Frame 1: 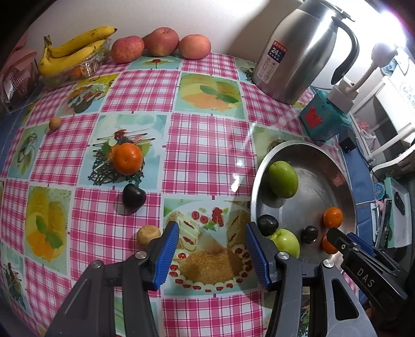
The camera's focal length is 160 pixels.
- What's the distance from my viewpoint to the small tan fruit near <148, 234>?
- It's about 0.143 meters away.
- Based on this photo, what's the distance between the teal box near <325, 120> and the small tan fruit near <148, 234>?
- Just about 0.330 meters.
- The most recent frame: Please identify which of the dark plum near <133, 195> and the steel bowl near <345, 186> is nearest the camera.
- The dark plum is closest.
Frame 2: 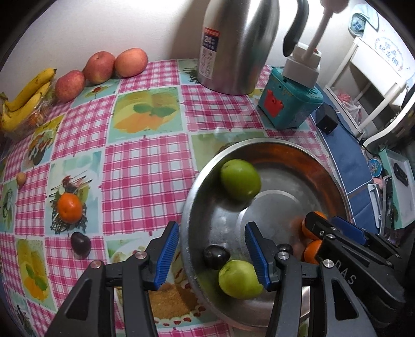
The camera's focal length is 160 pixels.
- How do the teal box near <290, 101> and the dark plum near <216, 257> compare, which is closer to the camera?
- The dark plum is the nearer one.
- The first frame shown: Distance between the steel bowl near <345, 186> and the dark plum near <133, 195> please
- Somewhere around 0.338 meters.
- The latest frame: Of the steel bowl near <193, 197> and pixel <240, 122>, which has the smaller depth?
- The steel bowl near <193, 197> is in front.
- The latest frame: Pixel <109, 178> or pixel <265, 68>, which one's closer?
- pixel <109, 178>
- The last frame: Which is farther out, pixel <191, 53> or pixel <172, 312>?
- Pixel <191, 53>, by depth.
